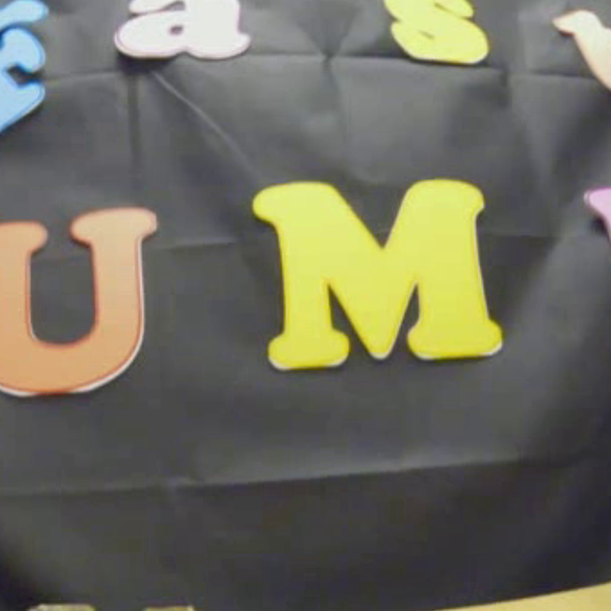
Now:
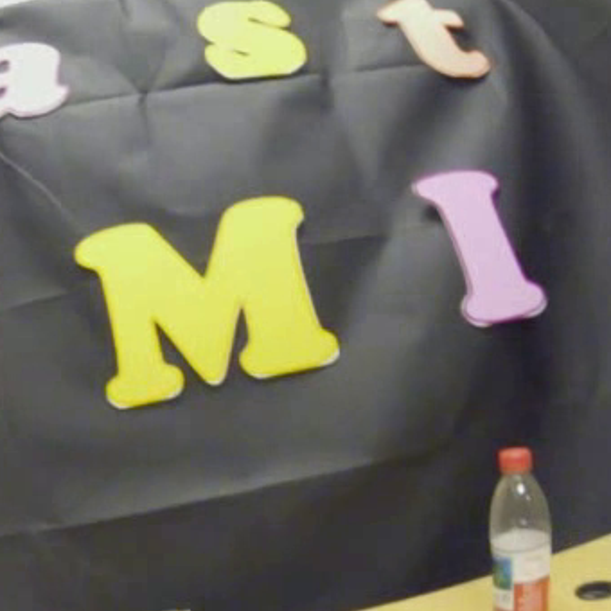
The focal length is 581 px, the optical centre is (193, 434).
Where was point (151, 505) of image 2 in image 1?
[302, 475]
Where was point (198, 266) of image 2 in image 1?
[378, 236]
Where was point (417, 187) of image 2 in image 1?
[588, 197]
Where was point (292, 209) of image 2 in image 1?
[474, 196]
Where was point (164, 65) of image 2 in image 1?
[350, 32]
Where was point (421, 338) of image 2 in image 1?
[576, 344]
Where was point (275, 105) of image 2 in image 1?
[459, 91]
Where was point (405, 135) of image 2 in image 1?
[577, 144]
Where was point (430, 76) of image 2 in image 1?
[601, 91]
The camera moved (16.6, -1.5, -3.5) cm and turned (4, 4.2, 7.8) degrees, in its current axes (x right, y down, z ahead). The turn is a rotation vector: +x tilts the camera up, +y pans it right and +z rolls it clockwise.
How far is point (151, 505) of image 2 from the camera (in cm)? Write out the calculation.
Same point in image 1: (302, 475)
Lens distortion: too large to triangulate
Estimated depth ≈ 83.9 cm
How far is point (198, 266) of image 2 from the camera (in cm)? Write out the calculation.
Same point in image 1: (378, 236)
Lens distortion: too large to triangulate
Estimated depth ≈ 86.5 cm
